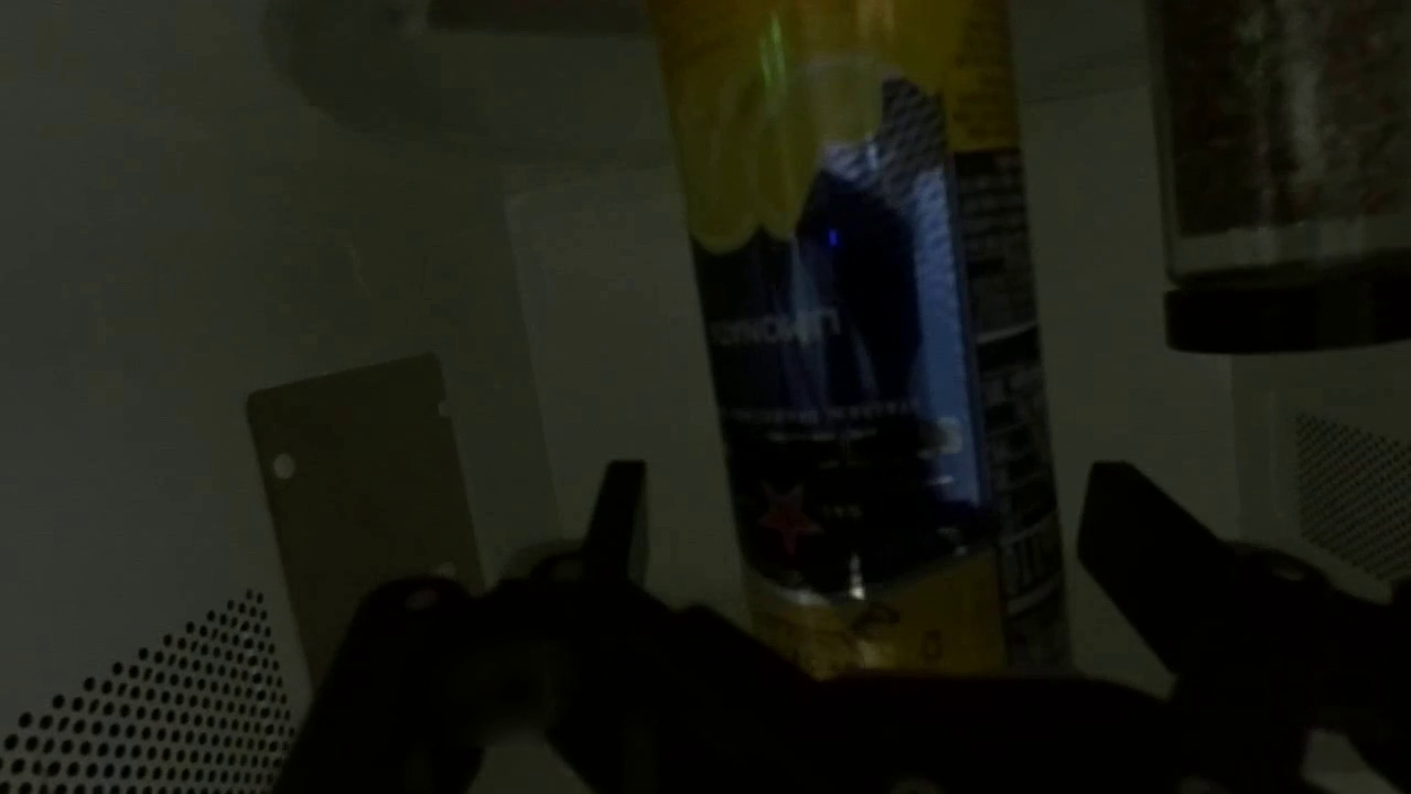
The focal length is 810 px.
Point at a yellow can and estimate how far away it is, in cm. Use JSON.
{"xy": [849, 332], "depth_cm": 13.1}
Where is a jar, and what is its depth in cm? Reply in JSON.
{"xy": [1284, 145], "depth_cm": 15.6}
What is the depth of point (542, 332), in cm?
44.0
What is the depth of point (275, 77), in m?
0.204
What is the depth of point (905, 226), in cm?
12.8
